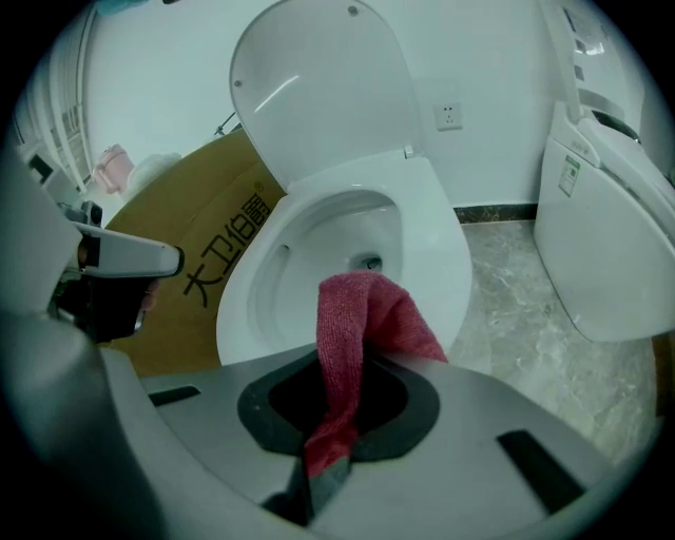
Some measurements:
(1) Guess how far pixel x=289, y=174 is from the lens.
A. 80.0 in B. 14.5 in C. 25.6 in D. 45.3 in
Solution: B.
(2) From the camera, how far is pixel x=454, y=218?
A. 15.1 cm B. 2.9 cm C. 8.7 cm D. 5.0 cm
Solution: A.
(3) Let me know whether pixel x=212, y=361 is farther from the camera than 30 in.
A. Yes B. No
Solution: B.
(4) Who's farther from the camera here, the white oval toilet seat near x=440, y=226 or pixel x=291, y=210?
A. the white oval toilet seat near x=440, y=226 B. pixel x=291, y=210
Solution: B.
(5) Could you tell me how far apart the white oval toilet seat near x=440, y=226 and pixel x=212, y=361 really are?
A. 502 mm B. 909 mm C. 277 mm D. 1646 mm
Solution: A.
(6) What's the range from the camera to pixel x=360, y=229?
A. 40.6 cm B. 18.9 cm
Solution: A.
